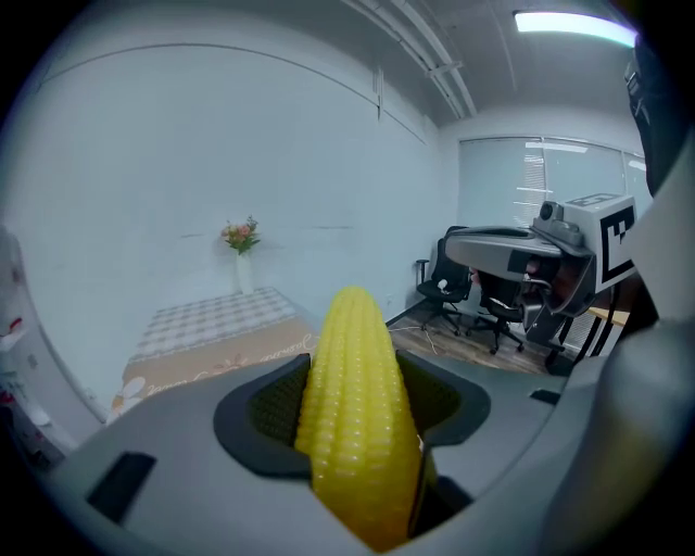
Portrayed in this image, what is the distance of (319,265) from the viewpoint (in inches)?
38.87

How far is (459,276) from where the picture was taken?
5.349 ft

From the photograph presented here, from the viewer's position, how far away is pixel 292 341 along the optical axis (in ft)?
1.414

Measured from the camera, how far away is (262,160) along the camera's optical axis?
2.058 ft

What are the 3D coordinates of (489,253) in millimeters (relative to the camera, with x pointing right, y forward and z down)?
(115, 110, -20)

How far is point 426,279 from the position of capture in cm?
190.9

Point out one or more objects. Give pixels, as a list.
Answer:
- corn cob (355, 402)

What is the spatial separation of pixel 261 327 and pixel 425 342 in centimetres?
140.5

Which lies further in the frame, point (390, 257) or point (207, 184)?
point (390, 257)

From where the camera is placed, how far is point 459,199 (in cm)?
164.7

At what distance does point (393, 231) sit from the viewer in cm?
134.7

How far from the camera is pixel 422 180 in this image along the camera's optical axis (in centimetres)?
146.8

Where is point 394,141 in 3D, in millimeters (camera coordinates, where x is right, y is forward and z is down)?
(389, 1108, -1127)

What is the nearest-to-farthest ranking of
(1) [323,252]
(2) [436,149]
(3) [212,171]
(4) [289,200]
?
(3) [212,171] < (4) [289,200] < (1) [323,252] < (2) [436,149]

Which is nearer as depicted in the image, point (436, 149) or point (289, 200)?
point (289, 200)

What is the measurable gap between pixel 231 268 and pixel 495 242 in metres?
0.876

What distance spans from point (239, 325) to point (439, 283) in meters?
1.785

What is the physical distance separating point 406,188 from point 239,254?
1400 millimetres
